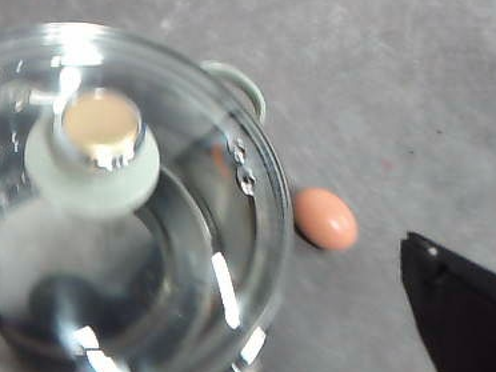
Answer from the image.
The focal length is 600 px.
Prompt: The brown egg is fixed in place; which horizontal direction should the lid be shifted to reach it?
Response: right

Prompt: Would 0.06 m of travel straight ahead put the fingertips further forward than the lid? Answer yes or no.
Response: No

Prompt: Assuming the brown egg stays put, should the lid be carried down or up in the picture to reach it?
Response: down

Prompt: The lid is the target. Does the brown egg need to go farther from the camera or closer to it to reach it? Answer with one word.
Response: closer

